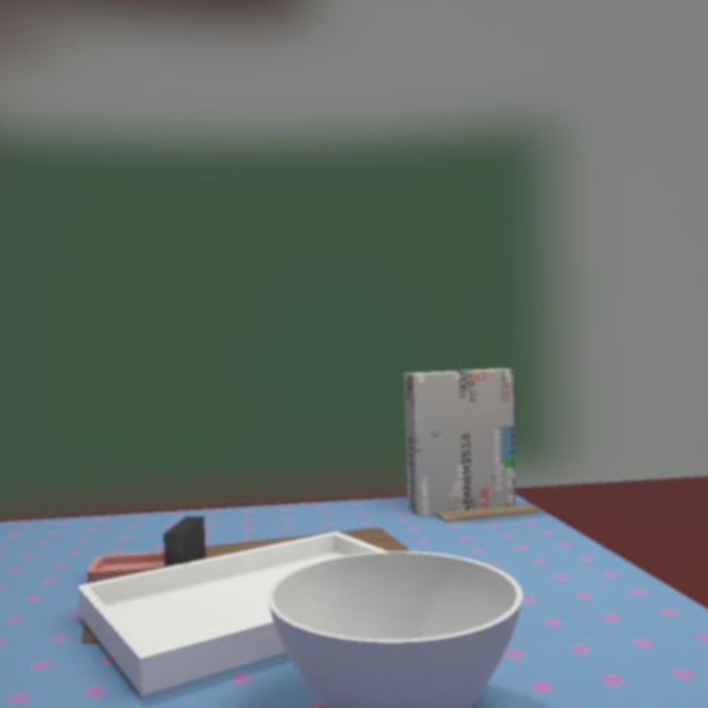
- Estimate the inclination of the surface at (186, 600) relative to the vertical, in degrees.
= 90
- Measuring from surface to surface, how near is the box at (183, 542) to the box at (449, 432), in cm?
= 28.9
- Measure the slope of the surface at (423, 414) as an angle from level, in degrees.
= 90
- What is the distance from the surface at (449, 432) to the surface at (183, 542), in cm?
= 38.3
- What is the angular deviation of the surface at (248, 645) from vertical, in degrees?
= 0
